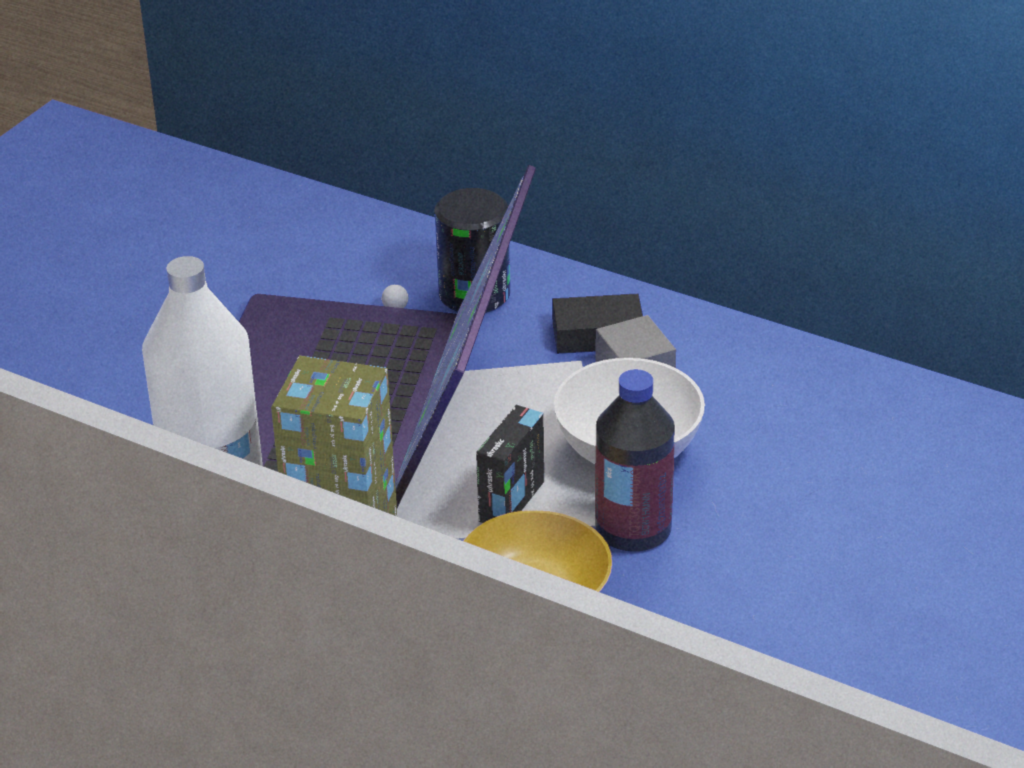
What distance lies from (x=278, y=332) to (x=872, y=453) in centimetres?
60.0

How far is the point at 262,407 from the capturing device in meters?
2.175

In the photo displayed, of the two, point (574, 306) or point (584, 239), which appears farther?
point (584, 239)

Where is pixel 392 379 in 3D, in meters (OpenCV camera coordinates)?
(-0.116, -0.004, 2.204)

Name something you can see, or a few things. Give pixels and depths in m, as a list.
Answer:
- ball (395, 296): 2.301 m

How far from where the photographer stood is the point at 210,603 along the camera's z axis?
155.5 centimetres

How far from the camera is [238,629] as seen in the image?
155.5 centimetres

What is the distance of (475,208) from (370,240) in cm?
19.4

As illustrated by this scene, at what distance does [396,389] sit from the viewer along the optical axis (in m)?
2.194

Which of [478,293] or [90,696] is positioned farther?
[478,293]

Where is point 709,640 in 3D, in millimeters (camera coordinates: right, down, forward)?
(116, 151, 1340)

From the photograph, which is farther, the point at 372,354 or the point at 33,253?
the point at 33,253

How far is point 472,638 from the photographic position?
142.9 centimetres

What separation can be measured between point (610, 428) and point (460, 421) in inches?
9.93

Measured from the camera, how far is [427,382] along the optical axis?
220.1 cm

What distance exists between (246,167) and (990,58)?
0.832 metres

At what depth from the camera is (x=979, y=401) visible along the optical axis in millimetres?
2185

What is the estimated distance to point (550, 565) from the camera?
79.00 inches
